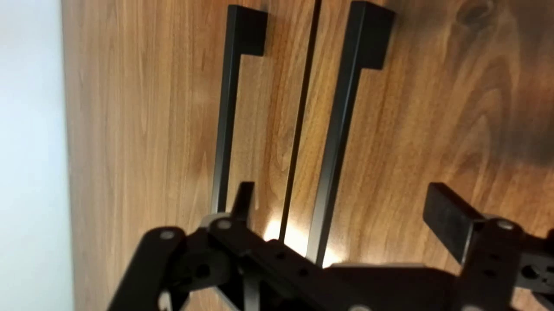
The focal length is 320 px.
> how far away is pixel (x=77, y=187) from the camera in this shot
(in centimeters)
~66.2 centimeters
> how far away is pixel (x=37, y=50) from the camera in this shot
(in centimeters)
~59.9 centimeters
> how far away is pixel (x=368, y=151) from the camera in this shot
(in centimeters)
~20.9 centimeters
